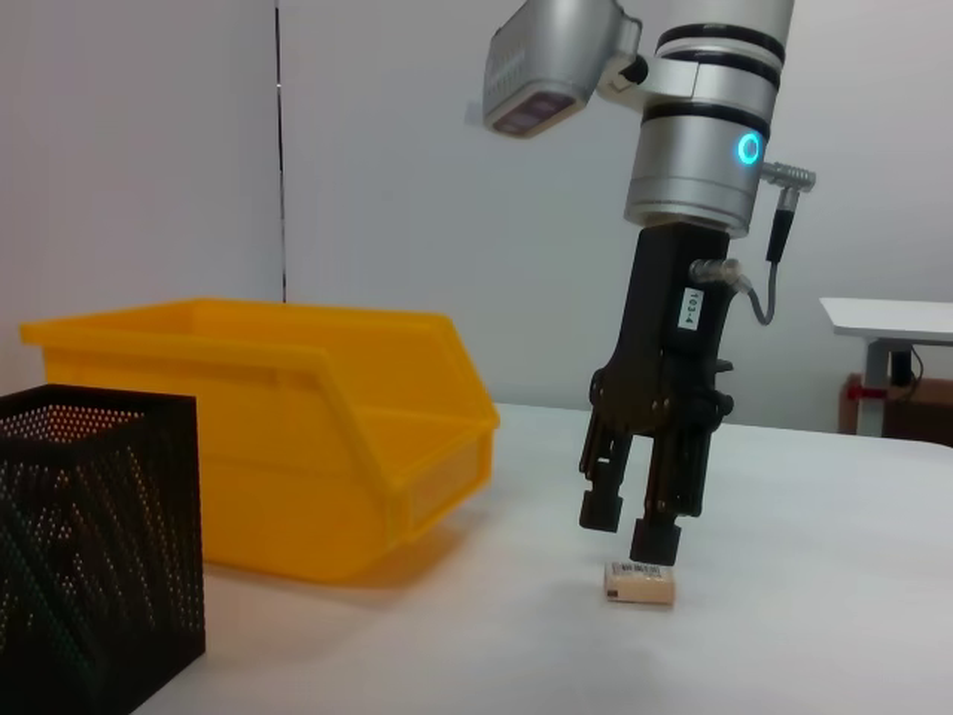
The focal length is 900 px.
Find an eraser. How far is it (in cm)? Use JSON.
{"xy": [630, 581], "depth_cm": 43.3}
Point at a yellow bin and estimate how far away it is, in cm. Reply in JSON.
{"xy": [349, 423], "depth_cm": 40.9}
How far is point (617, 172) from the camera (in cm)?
80.8
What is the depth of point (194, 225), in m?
0.759
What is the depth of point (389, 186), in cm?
86.1
